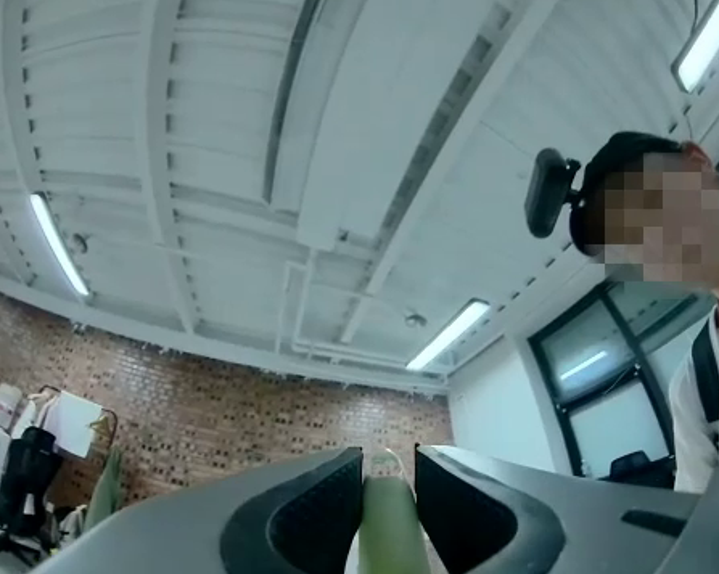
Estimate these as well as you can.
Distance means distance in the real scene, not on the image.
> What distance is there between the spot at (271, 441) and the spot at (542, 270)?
approx. 3.20 meters
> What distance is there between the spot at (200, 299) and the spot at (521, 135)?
approx. 3.23 meters
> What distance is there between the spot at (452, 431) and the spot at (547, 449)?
approx. 1.41 meters
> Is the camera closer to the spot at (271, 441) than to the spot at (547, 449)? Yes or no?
no
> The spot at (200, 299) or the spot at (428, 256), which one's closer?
the spot at (428, 256)
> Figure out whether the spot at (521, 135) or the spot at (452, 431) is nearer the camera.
the spot at (521, 135)
